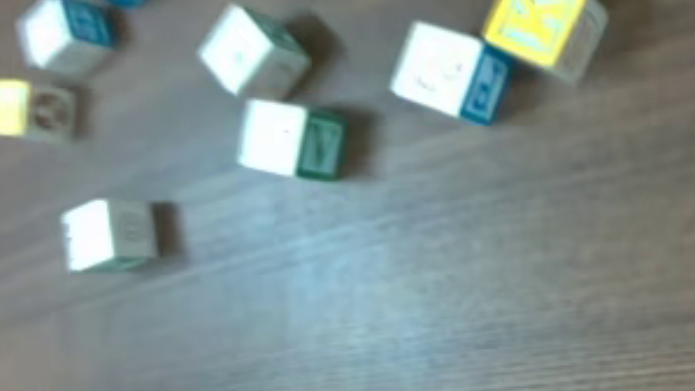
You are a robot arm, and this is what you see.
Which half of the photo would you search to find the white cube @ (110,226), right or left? left
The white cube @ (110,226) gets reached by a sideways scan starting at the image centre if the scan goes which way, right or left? left
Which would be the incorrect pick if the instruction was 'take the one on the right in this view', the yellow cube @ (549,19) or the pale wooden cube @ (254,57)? the pale wooden cube
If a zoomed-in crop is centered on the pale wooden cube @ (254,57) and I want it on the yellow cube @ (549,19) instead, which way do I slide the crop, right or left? right
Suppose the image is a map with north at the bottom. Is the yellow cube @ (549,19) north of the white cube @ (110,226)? no
